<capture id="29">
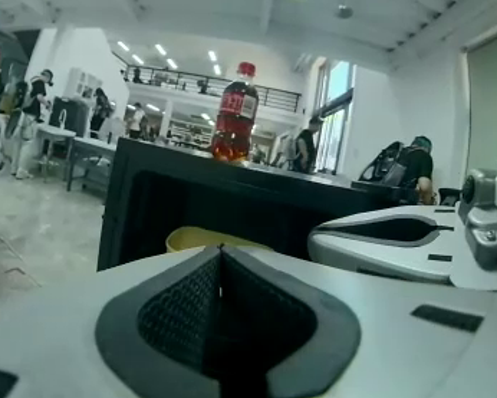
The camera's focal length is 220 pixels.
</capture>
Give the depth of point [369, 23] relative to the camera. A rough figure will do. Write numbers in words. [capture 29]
one hundred ninety-four centimetres
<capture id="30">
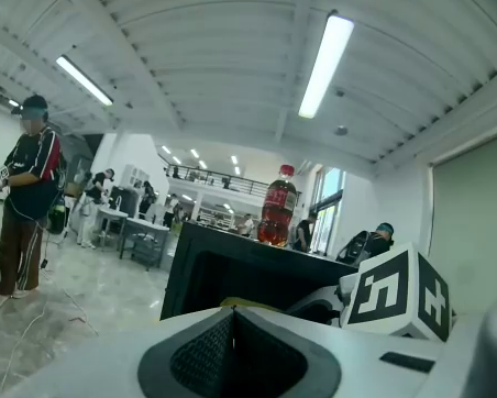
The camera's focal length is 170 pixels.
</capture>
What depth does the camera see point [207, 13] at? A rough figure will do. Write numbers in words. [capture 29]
two hundred seventeen centimetres
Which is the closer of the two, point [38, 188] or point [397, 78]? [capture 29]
point [38, 188]
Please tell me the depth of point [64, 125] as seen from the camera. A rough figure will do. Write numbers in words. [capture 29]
two hundred forty-seven centimetres
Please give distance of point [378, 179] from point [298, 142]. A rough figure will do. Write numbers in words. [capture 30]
one hundred sixty centimetres
